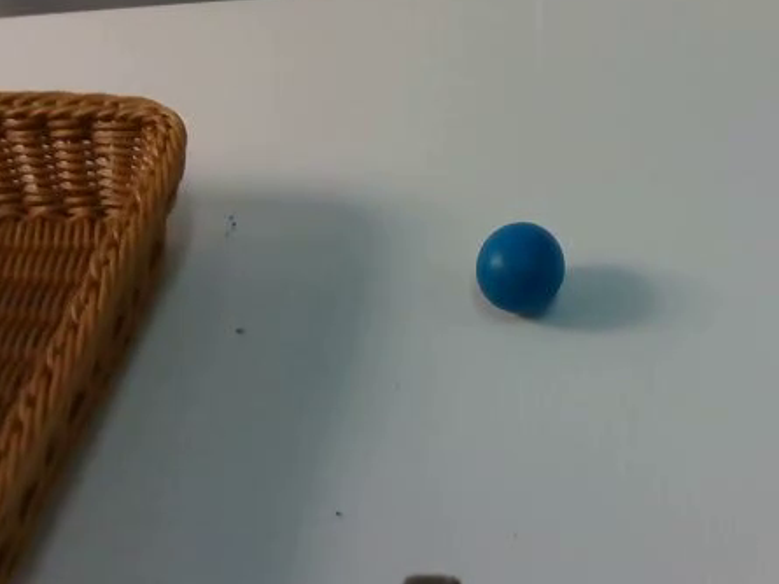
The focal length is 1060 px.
How far should the jaws open to grab the small blue ball located at [520, 264]?
Options: 0.089 metres | 0.042 metres
0.042 metres
Depth to the small blue ball located at [520, 264], please.
Options: 0.919 metres | 0.274 metres | 0.502 metres
0.502 metres
Checking: how far is the basket located at [49, 233] from the small blue ball located at [520, 264]?
Options: 0.798 metres | 0.448 metres | 0.252 metres
0.252 metres
